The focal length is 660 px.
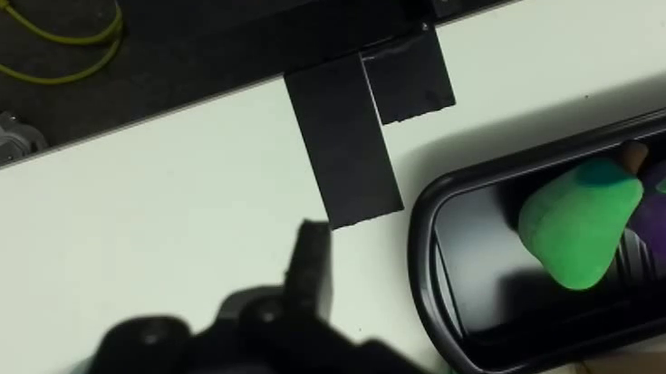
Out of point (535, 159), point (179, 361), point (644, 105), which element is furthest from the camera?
point (644, 105)

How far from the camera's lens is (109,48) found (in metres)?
1.26

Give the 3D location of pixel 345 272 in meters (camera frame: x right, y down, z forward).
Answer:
(0.009, 0.058, 0.460)

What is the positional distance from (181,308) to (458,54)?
0.828 feet

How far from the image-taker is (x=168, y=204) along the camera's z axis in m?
0.45

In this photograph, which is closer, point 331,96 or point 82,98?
point 331,96

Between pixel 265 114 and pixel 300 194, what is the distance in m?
0.06

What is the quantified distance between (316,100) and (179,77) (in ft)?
2.97

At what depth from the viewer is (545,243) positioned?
1.311ft

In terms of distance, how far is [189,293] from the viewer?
18.19 inches

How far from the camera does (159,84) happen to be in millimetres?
1279

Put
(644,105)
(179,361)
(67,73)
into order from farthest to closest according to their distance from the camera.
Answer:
(67,73) → (644,105) → (179,361)

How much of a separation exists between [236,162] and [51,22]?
0.96 metres

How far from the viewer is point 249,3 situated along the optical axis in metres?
0.46

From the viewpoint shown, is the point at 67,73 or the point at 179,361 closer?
the point at 179,361

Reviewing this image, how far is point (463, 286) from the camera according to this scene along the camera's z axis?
1.525ft

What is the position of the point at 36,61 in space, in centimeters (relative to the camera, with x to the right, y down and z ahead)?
(-54.5, -23.4, 126.1)

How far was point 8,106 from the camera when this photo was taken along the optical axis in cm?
128.4

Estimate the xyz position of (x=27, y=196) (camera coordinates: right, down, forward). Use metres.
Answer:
(-0.196, 0.005, 0.444)

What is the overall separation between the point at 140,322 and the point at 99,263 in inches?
14.45

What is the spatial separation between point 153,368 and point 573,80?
387mm

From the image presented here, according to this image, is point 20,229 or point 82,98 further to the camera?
point 82,98

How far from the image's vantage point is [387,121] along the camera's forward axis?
433 mm
